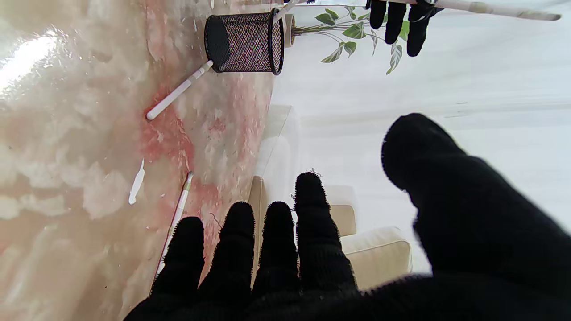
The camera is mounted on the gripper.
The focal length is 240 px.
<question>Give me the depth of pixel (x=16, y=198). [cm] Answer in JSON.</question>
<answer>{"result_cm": 14.5}</answer>
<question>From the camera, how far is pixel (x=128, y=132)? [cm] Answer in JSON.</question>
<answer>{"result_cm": 22.7}</answer>
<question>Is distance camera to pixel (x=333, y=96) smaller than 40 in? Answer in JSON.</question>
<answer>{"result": true}</answer>
